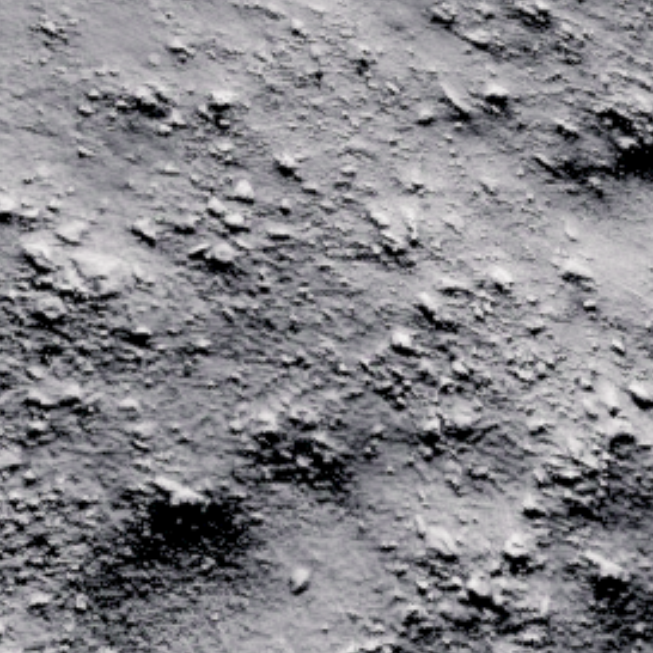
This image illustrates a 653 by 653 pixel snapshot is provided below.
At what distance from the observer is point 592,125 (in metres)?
3.50

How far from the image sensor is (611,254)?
3.10m

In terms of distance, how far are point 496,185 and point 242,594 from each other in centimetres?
186

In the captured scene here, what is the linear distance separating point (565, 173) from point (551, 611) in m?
1.82

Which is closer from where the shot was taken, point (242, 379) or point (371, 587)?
point (371, 587)

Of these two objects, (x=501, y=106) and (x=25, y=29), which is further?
(x=501, y=106)

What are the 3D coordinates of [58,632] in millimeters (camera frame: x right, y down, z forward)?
(-605, 686, 1890)

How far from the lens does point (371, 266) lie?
2.66 meters

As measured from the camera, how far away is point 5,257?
224 centimetres

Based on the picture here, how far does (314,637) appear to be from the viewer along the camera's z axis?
206 cm

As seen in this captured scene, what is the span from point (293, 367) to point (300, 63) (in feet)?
4.44

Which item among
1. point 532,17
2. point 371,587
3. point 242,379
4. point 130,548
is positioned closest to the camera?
point 130,548

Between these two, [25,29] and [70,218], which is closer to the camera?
[70,218]

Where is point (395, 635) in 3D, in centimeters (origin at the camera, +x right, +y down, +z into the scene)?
(19, 80, 213)

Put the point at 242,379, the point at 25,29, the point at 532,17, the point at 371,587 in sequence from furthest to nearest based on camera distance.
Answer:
1. the point at 532,17
2. the point at 25,29
3. the point at 242,379
4. the point at 371,587

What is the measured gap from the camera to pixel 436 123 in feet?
10.3

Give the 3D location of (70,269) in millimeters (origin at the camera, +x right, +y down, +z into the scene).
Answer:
(-742, -181, 2286)

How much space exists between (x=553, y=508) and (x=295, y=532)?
0.85 metres

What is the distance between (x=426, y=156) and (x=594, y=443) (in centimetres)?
126

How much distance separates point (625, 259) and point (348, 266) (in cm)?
128

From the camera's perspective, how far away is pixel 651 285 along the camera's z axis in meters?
3.09

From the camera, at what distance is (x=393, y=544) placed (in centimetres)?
223

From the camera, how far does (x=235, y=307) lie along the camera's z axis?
94.7 inches
